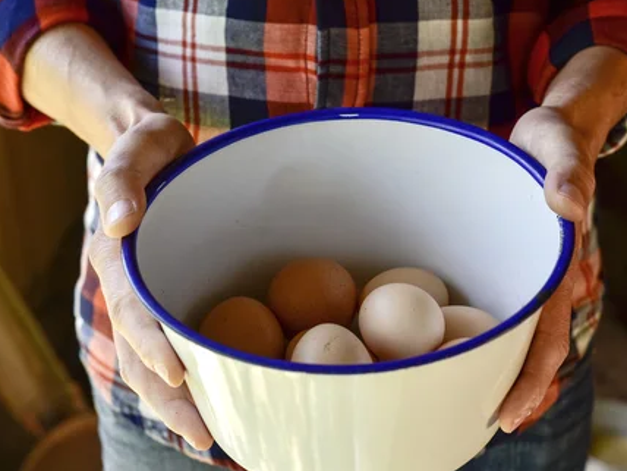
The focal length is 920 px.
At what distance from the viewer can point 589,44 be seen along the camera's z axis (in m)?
0.58

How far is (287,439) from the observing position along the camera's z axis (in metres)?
0.41

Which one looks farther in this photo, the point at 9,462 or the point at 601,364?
the point at 601,364

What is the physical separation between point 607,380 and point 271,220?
3.79 feet

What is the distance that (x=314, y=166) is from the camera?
20.4 inches

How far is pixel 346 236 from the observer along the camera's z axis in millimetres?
554

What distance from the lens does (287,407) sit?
387 mm

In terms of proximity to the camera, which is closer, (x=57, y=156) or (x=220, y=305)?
(x=220, y=305)

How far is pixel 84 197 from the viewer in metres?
1.55

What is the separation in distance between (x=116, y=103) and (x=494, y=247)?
0.76ft

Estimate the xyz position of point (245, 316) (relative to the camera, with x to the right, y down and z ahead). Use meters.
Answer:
(-0.04, 0.04, 0.49)

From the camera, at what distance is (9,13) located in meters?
0.59

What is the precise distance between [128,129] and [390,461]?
0.74 ft

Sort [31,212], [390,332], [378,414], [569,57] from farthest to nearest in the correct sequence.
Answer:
1. [31,212]
2. [569,57]
3. [390,332]
4. [378,414]

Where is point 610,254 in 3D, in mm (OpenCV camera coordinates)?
(544, 35, 1679)

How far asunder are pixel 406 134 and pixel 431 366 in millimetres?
168

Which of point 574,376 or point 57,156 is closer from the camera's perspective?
point 574,376

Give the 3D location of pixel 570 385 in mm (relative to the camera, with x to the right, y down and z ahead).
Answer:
(178, 103, 633)

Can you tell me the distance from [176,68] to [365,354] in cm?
23

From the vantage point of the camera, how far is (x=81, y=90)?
22.1 inches

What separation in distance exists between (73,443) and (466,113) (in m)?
0.77

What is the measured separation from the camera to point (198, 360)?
1.30ft

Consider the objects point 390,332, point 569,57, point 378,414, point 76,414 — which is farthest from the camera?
point 76,414
